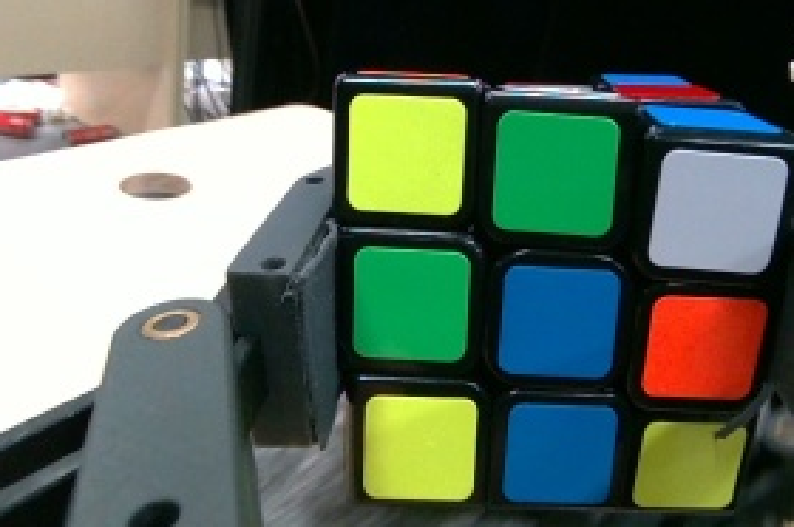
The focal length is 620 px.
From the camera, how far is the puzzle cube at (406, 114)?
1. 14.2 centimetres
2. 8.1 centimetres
2
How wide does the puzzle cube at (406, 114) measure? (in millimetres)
19 millimetres
